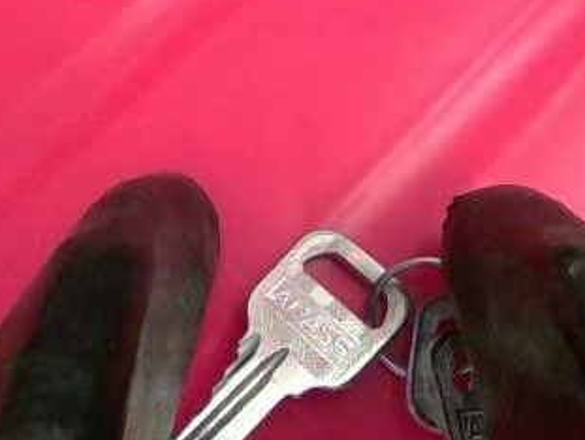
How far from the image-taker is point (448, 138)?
0.383ft

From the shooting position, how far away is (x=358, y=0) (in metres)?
0.12

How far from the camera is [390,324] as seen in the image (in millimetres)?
102

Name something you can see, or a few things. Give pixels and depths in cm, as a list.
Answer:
- keys (332, 348): 10.2 cm

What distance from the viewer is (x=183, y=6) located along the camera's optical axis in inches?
4.67

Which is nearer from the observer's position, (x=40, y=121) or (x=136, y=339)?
(x=136, y=339)

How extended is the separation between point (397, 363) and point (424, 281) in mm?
13

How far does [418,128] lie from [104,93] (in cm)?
4.8

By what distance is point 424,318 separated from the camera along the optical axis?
103 mm

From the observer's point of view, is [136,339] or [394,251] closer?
[136,339]

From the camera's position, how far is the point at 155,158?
0.11 meters

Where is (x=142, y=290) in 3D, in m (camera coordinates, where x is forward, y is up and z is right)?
(0.069, -0.006, -0.014)

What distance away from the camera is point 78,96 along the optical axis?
11.4 cm

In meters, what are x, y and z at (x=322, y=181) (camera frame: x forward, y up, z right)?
(0.113, 0.006, 0.004)

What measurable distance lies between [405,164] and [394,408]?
0.116 feet

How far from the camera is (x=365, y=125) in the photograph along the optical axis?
11.5 centimetres

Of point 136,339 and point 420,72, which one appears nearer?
point 136,339

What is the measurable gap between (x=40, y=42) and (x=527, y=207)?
0.08 meters
